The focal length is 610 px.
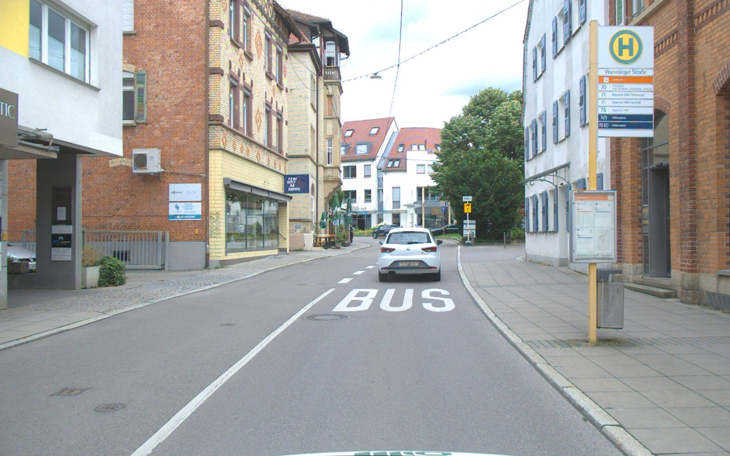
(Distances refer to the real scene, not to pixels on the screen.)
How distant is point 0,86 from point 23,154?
5.01 feet

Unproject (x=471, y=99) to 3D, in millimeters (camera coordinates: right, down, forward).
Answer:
(9843, -11633, 59997)

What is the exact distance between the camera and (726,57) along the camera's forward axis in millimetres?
10185

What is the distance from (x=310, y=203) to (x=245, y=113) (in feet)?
45.4

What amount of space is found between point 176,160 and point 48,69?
1009 cm

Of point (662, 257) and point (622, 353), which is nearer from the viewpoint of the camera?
point (622, 353)

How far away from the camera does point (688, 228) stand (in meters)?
11.2

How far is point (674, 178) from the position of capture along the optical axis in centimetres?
1201

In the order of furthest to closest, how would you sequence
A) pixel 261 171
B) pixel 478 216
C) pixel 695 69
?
pixel 478 216 > pixel 261 171 > pixel 695 69

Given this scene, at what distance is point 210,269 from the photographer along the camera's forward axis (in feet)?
69.8

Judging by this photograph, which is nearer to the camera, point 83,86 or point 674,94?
point 674,94

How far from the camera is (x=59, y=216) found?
14.7 meters

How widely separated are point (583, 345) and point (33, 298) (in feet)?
36.8

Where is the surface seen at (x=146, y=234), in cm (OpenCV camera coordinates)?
(-812, 36, 2218)

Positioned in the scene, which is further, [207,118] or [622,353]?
[207,118]

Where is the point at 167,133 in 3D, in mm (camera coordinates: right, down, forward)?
(-7340, -3108, 22179)

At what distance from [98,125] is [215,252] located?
28.0 feet

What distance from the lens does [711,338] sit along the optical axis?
7889mm

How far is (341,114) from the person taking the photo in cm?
4655

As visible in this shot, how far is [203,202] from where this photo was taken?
72.2ft

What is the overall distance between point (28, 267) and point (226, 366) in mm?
10584

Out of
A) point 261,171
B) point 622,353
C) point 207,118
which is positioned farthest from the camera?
point 261,171

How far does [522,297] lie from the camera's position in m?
12.5
